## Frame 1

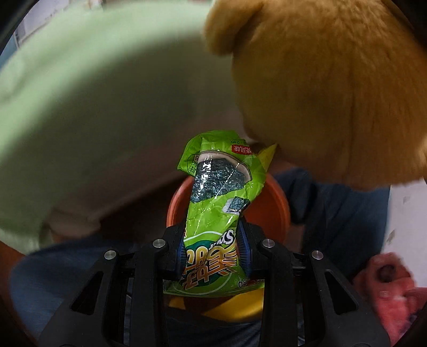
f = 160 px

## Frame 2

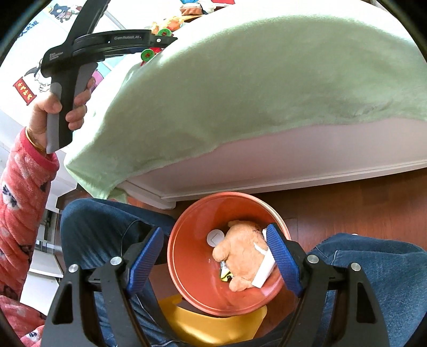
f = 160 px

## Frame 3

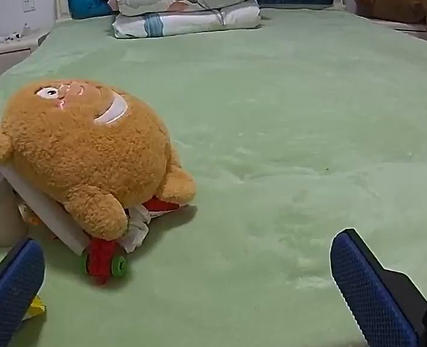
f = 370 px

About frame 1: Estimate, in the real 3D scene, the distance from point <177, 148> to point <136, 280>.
around 27.6 centimeters
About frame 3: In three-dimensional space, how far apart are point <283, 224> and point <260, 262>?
around 6.1 centimeters
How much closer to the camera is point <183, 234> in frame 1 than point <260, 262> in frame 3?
24.6 centimeters
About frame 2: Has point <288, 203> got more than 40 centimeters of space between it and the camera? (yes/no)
yes
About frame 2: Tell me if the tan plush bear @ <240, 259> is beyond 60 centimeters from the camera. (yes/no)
no
